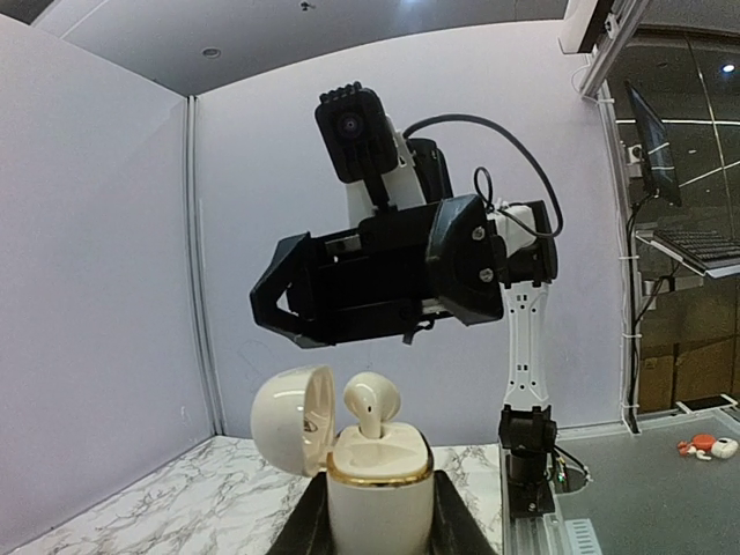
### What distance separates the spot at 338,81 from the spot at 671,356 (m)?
2.53 meters.

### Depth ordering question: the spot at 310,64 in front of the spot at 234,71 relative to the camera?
Yes.

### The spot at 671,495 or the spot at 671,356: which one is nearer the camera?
The spot at 671,495.

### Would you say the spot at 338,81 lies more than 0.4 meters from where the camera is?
Yes.

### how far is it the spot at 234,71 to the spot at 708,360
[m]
3.70 meters.

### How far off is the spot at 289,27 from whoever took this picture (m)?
1.90 meters.

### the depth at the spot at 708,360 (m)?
1.94 meters.

